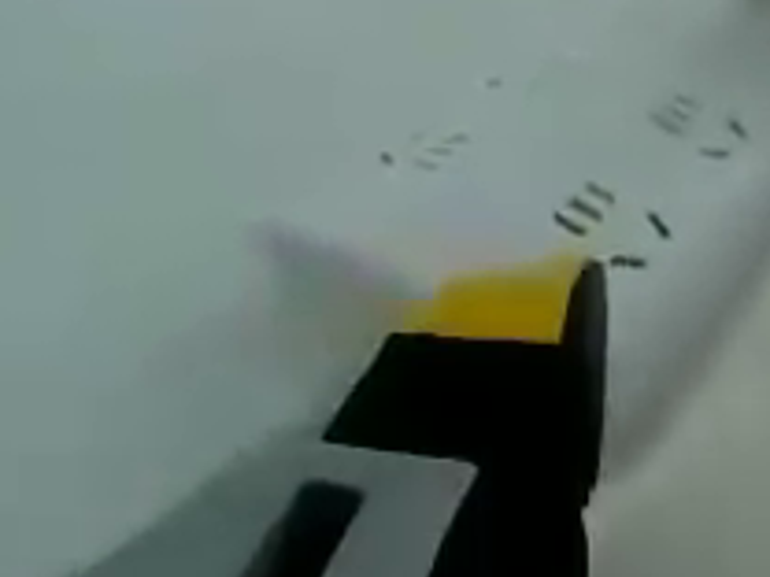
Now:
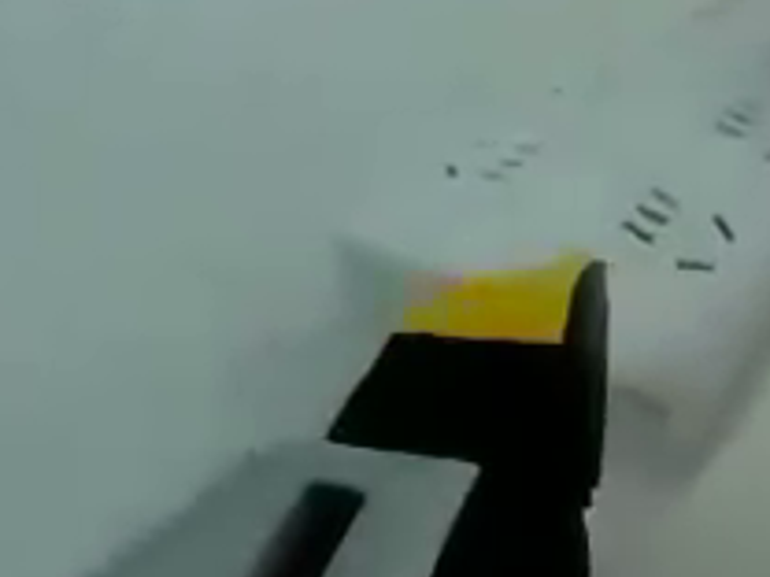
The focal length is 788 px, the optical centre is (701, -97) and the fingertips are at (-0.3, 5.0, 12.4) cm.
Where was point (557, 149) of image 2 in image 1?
[490, 141]
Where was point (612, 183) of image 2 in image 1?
[546, 176]
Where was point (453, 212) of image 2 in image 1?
[389, 203]
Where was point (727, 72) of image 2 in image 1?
[665, 66]
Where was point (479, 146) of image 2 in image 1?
[415, 137]
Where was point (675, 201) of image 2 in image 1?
[610, 196]
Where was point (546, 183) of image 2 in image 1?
[480, 174]
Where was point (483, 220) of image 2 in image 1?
[419, 210]
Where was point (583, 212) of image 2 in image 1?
[518, 205]
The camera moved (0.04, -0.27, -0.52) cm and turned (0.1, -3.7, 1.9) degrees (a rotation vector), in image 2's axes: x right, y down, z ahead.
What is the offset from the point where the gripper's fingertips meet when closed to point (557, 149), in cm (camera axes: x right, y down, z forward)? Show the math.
In image 1: (490, 141)
Lens distortion: too large to triangulate
Estimated depth ~ 18.4 cm
Right of the camera ~ -3.5 cm
Down from the camera ~ 6.0 cm
From the fingertips = (right, down, depth) - fingertips = (-3.5, 6.0, 18.4) - (-0.3, 5.0, 12.4) = (-3.2, 1.0, 6.0) cm
Would closing now pinch that exact spot? no
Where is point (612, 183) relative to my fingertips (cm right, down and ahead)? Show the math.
In image 1: (546, 176)
Lens distortion: too large to triangulate
Estimated depth ~ 17.3 cm
Right of the camera ~ -2.0 cm
Down from the camera ~ 6.5 cm
From the fingertips = (right, down, depth) - fingertips = (-2.0, 6.5, 17.3) - (-0.3, 5.0, 12.4) = (-1.7, 1.5, 4.9) cm
Would closing now pinch that exact spot? no
